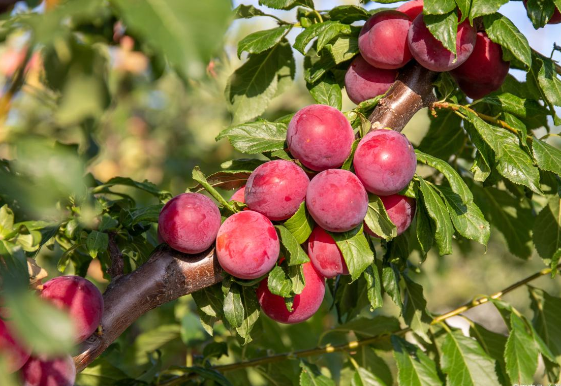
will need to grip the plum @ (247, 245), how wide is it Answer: It's about 1.8 in across.
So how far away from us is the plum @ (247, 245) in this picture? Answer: 20.6 in.
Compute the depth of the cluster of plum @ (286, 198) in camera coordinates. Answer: Somewhere near 21.5 in.
